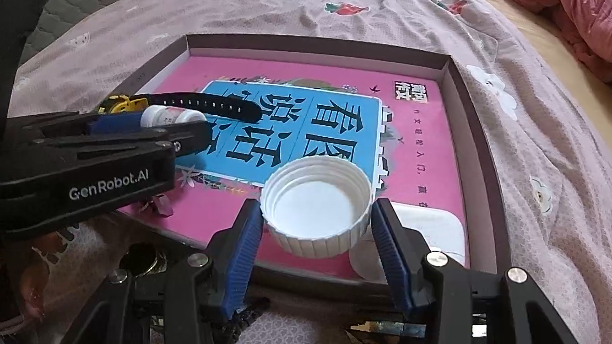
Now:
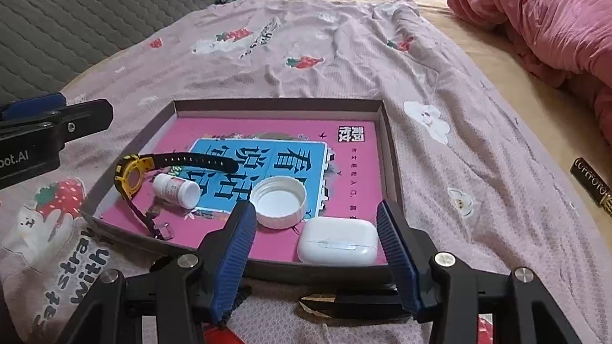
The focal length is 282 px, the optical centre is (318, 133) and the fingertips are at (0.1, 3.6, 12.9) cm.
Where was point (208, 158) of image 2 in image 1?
[221, 100]
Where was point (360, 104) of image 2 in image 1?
[422, 56]
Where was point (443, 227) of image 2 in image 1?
[529, 226]
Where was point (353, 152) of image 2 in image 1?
[415, 114]
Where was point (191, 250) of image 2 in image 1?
[198, 248]
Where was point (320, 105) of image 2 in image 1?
[370, 52]
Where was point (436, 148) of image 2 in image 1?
[509, 124]
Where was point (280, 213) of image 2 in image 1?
[322, 192]
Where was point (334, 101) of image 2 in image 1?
[389, 49]
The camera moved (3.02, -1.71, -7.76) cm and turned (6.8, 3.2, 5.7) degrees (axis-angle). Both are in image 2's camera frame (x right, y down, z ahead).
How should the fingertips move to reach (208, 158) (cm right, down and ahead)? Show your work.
In image 1: (221, 100)
Lens distortion: too large to triangulate
Depth ~ 28.8 cm
Right of the camera ~ -12.0 cm
Down from the camera ~ 2.7 cm
Offset = (right, down, depth) - fingertips = (-12.0, 2.7, 28.8) - (0.1, 3.6, 12.9) = (-12.1, -0.9, 15.9) cm
Between the fingers? no
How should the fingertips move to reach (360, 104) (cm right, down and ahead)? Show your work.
In image 1: (422, 56)
Lens distortion: too large to triangulate
Depth ~ 35.4 cm
Right of the camera = (x - centre x) * depth / focal length = (360 - 318) * 35.4 / 282 = 5.3 cm
Down from the camera = (y - centre y) * depth / focal length = (104 - 133) * 35.4 / 282 = -3.6 cm
Offset = (right, down, depth) - fingertips = (5.3, -3.6, 35.4) - (0.1, 3.6, 12.9) = (5.2, -7.2, 22.5) cm
Between the fingers? no
